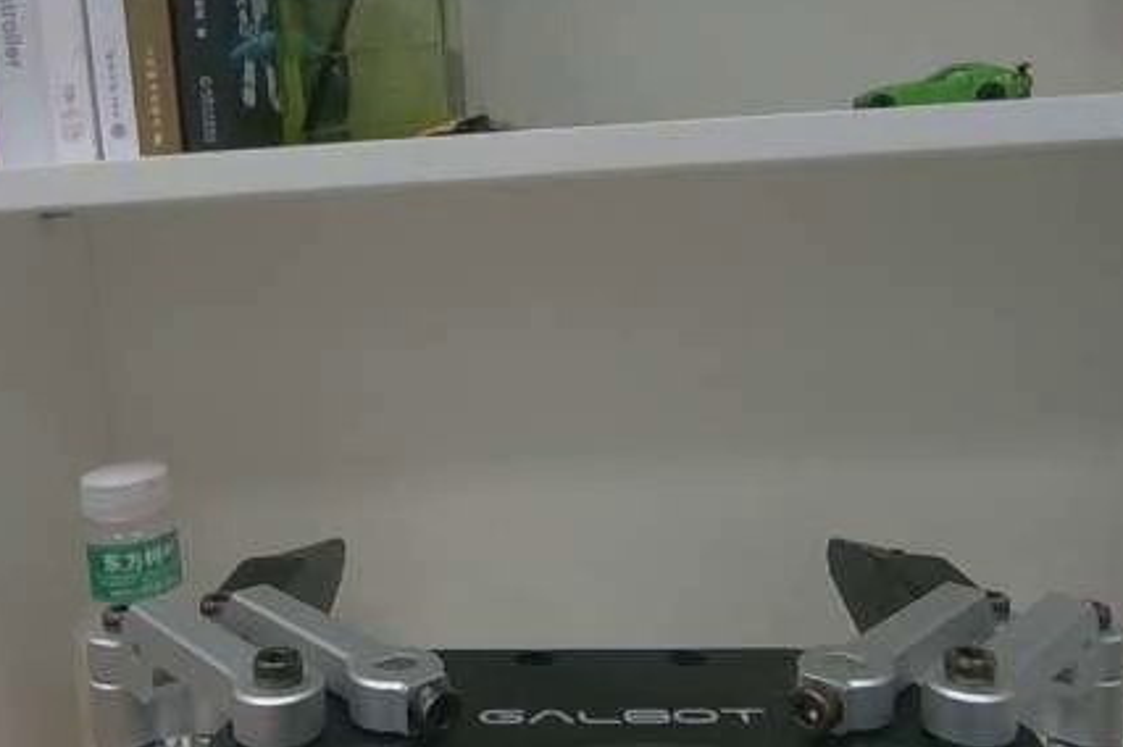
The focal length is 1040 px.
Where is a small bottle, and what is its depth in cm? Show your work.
Location: (369, 38)
Endpoints: (276, 35), (457, 24)
Apparent span = sqrt((457 - 276)**2 + (35 - 24)**2) = 181 px
True span ~ 9.4 cm
Distance = focal length * true span / apparent span = 1040 * 9.4 / 181 = 54.0 cm
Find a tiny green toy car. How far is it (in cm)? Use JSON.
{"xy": [971, 82], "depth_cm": 48.7}
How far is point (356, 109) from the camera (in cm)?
53.4
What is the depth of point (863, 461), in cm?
67.2
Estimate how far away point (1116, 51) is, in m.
0.636
